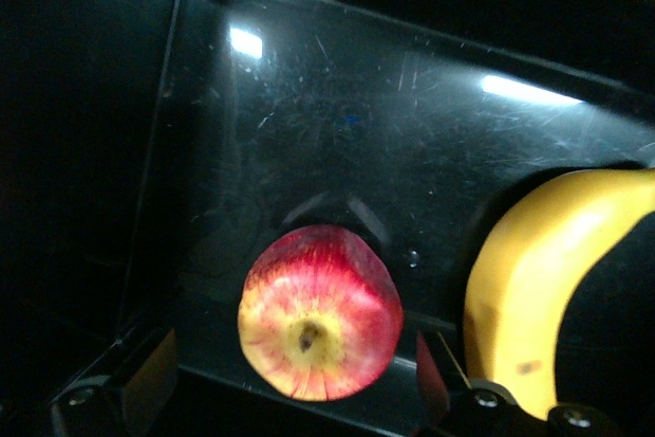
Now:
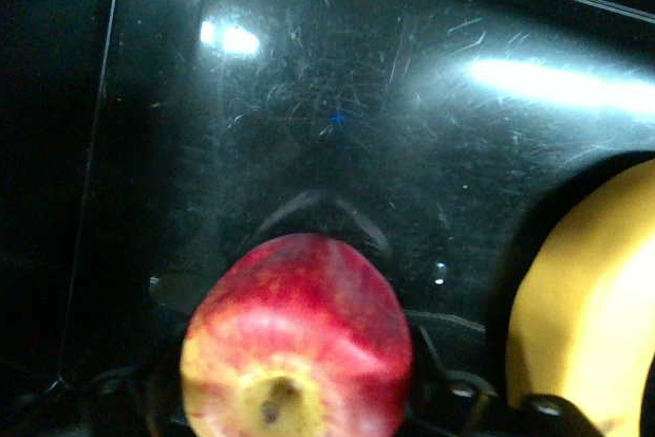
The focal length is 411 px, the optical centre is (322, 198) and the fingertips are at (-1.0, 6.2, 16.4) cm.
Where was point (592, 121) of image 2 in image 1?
[525, 143]
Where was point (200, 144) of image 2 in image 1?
[228, 159]
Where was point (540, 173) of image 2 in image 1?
[487, 182]
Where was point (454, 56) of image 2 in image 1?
[421, 95]
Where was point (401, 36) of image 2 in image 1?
[381, 80]
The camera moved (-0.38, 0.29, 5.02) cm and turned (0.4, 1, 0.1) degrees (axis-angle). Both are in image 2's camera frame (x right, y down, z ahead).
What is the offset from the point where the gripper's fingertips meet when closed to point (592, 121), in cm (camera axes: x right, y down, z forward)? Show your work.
In image 1: (525, 143)
Lens distortion: small
Without the rotation = (525, 143) rotated by (-0.4, -1, -0.1) degrees = (516, 146)
Disparity in x = 516 - 592 = -76 px
Pixels from centre = 516 - 322 = 194 px
Depth = (focal length × move right - pixels from centre × move ahead) / disparity = (411 × (-0.38) - 194 × 5.02) / (-76) = (-156.18 - 973.88) / (-76) = -1130.06 / (-76) = 14.9 cm
Right of the camera = (x - centre x) × depth / focal length = (592 - 322) × 14.9 / 411 = 9.8 cm
Down from the camera = (y - centre y) × depth / focal length = (121 - 198) × 14.9 / 411 = -2.8 cm
Offset = (right, down, depth) - fingertips = (9.8, -2.8, 14.9) - (-1.0, 6.2, 16.4) = (10.8, -9.0, -1.5) cm
Between the fingers? no
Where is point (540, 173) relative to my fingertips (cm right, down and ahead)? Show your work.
In image 1: (487, 182)
Lens distortion: small
Without the rotation = (487, 182) rotated by (-0.4, -1, -0.1) degrees = (479, 185)
Disparity in x = 479 - 540 = -61 px
Pixels from centre = 479 - 322 = 157 px
Depth = (focal length × move right - pixels from centre × move ahead) / disparity = (411 × (-0.38) - 157 × 5.02) / (-61) = (-156.18 - 788.14) / (-61) = -944.32 / (-61) = 15.5 cm
Right of the camera = (x - centre x) × depth / focal length = (540 - 322) × 15.5 / 411 = 8.2 cm
Down from the camera = (y - centre y) × depth / focal length = (173 - 198) × 15.5 / 411 = -0.9 cm
Offset = (right, down, depth) - fingertips = (8.2, -0.9, 15.5) - (-1.0, 6.2, 16.4) = (9.2, -7.1, -0.9) cm
Between the fingers? no
